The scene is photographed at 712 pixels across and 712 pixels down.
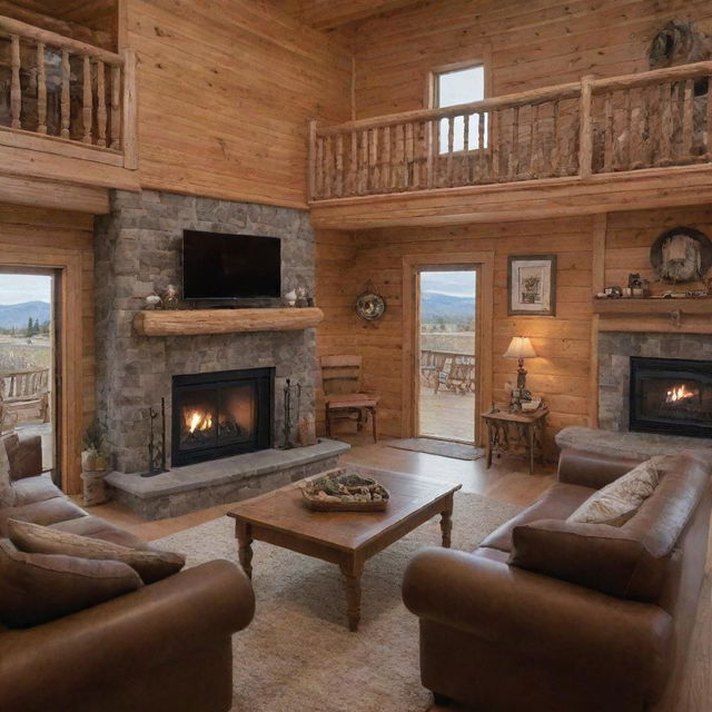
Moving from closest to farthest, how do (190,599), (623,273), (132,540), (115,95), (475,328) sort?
(190,599), (132,540), (115,95), (623,273), (475,328)

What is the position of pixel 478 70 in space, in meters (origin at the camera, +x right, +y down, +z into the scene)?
(1.31, -3.04, 6.99)

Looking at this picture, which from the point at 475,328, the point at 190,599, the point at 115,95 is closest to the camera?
the point at 190,599

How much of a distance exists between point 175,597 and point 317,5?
5908mm

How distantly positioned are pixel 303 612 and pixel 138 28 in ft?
14.8

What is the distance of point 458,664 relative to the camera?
8.30 ft

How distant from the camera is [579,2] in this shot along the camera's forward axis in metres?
6.27

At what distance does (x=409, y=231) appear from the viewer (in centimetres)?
748

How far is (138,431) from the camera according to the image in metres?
5.35

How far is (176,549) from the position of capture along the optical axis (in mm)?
4312

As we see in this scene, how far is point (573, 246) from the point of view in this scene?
642cm

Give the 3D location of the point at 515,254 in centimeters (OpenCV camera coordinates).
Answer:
(165, -105, 680)

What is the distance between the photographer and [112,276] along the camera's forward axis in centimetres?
526

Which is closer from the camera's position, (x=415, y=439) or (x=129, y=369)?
(x=129, y=369)

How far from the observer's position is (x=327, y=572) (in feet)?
12.9

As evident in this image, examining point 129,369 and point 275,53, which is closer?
point 129,369

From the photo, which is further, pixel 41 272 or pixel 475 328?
pixel 475 328

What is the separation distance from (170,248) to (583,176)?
11.1ft

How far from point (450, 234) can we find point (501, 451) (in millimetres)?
2409

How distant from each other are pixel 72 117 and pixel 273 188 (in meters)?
1.84

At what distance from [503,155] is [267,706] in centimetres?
551

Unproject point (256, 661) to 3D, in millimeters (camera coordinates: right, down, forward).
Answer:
(-453, 1390, 2986)

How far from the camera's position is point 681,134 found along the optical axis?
5.00m
